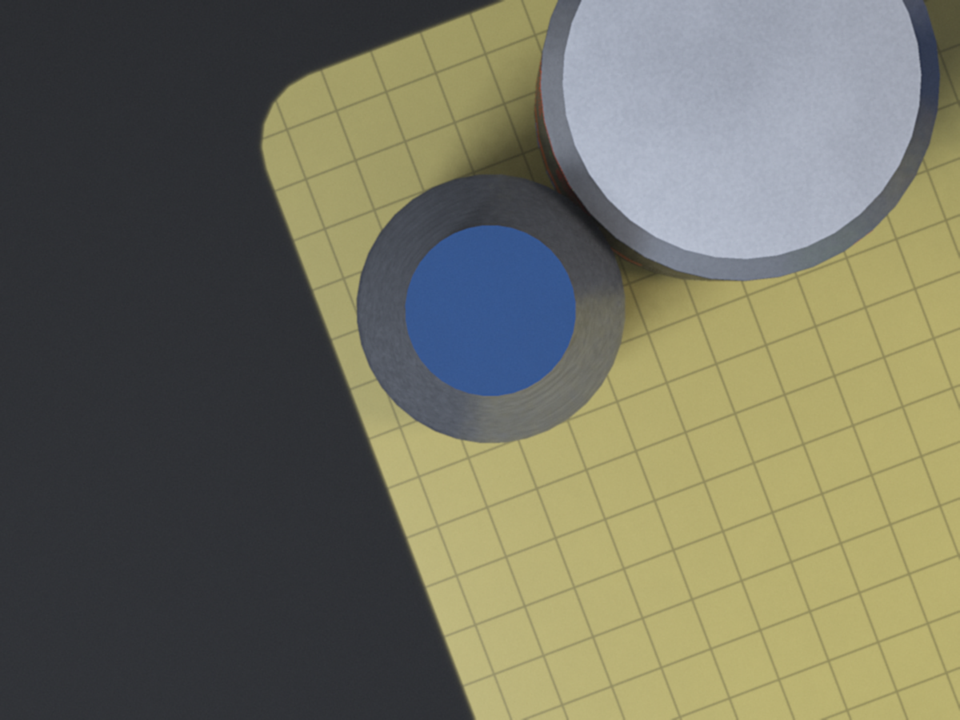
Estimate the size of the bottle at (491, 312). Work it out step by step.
Actual size ~ 5.0 cm
Edges: (491, 174), (491, 442)
Apparent size = 442 - 174 = 268 px
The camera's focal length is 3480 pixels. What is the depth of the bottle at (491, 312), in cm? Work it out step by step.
Distance from the camera = focal length * actual size / apparent size = 3480 * 5.0 / 268 = 64.9 cm
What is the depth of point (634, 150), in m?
0.642
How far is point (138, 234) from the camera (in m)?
1.573
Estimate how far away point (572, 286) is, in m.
0.632
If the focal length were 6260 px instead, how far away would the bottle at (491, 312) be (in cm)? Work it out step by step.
Distance from the camera = focal length * actual size / apparent size = 6260 * 5.0 / 268 = 116.8 cm
